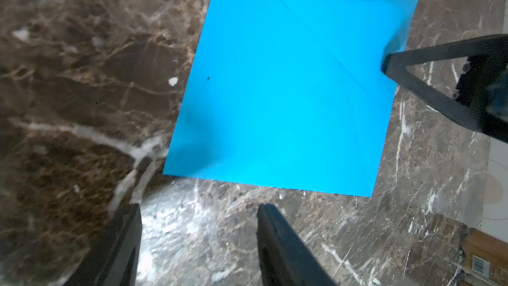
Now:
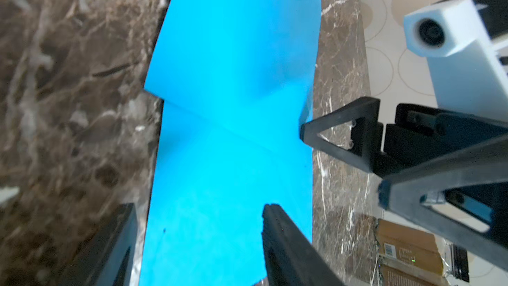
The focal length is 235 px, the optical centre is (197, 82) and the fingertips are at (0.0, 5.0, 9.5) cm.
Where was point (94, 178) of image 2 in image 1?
out of view
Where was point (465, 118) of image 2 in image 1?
out of view
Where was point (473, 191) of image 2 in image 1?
out of view
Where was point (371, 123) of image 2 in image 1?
[494, 66]
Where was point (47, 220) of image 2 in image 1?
out of view
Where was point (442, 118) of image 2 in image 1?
out of view
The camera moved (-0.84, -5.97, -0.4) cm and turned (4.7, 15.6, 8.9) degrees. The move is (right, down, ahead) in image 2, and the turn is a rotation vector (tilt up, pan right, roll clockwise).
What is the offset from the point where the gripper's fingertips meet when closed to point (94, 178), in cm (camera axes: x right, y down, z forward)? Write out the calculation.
In image 1: out of view, so can't triangulate
Depth by eye ~ 9.1 cm
Right of the camera ~ -4.0 cm
Down from the camera ~ 3.5 cm
From the fingertips = (right, down, depth) - fingertips = (-4.0, 3.5, 9.1) - (0.0, 5.0, 9.5) = (-4.0, -1.5, -0.4) cm
Between the fingers? maybe
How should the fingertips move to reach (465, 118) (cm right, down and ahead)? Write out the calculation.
In image 1: out of view, so can't triangulate
Depth by eye ~ 15.0 cm
Right of the camera ~ 17.2 cm
Down from the camera ~ 2.1 cm
From the fingertips = (right, down, depth) - fingertips = (17.2, 2.1, 15.0) - (0.0, 5.0, 9.5) = (17.2, -2.9, 5.5) cm
Between the fingers? no
